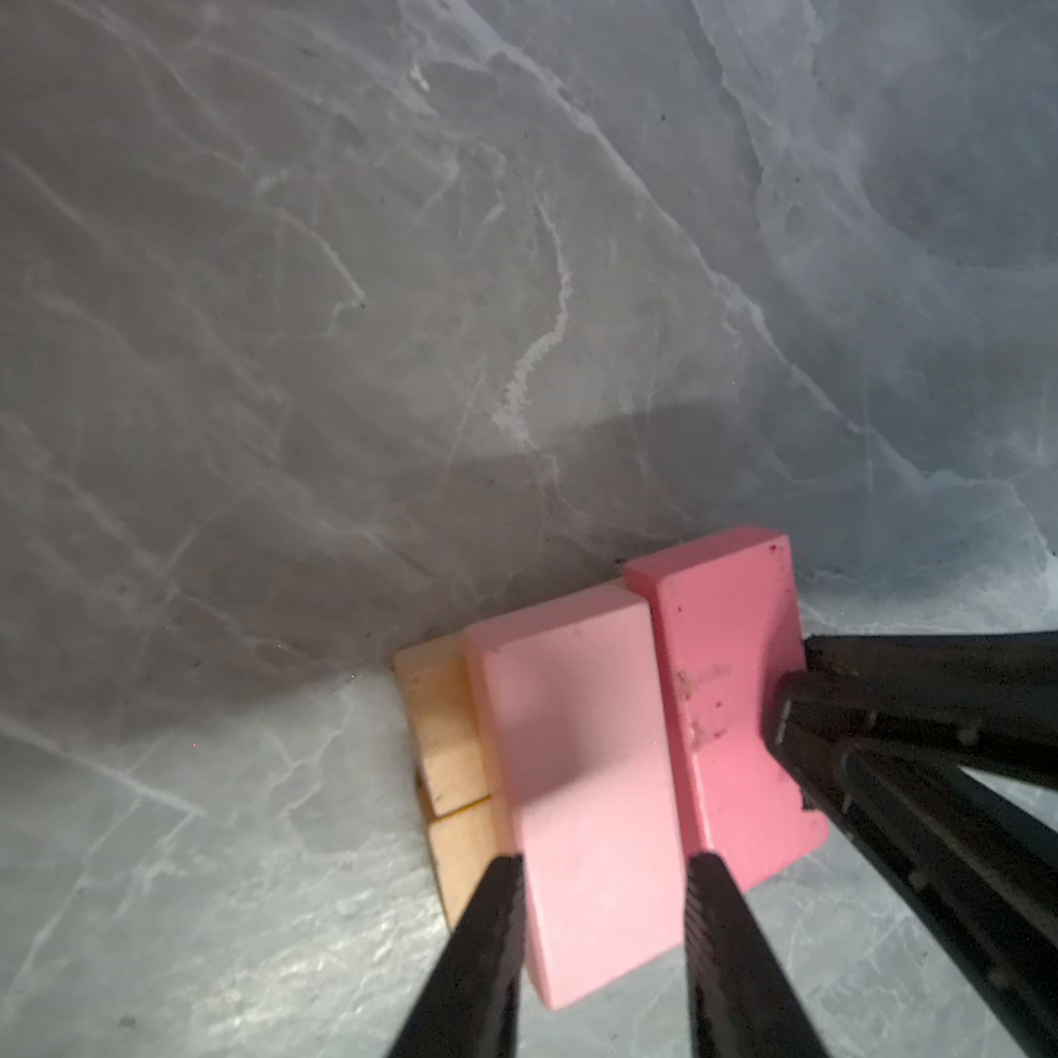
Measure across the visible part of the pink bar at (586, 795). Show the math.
Actual span ~ 3.0 cm
Opposite edges: (500, 812), (671, 779)
Apparent span = sqrt((671 - 500)**2 + (812 - 779)**2) = 174 px
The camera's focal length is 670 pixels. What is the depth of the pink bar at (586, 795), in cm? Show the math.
Distance = focal length * actual span / apparent span = 670 * 3.0 / 174 = 11.6 cm
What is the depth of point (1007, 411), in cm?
19.1
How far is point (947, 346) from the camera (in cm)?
17.9
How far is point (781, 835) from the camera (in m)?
0.13
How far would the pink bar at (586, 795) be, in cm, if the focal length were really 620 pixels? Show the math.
Distance = focal length * actual span / apparent span = 620 * 3.0 / 174 = 10.7 cm
